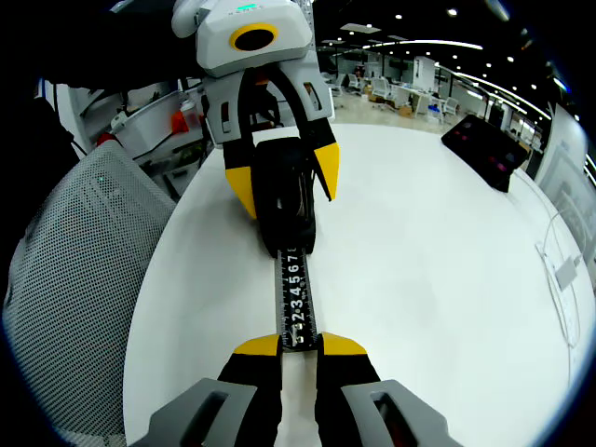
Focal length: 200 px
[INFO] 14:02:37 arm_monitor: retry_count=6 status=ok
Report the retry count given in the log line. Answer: 6 retries
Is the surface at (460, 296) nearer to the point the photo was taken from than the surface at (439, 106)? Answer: yes
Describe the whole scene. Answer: A white table stands in a large, open office with desks and chairs in the background. Two grippers with black and yellow fingers are over the table, one at the bottom of the view and one further up, with a dark strip marked with white numbers between them. A grey mesh surface is on the left, and a black device and a white cable are on the right.
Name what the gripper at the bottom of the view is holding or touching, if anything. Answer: The end of a strip marked with numbers
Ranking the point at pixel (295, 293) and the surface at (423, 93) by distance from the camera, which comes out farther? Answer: the surface at (423, 93)
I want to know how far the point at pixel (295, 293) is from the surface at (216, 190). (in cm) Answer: 19.4 cm
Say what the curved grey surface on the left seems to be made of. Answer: It seems to be made of woven mesh fabric.
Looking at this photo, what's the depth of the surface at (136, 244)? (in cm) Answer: 19.4 cm
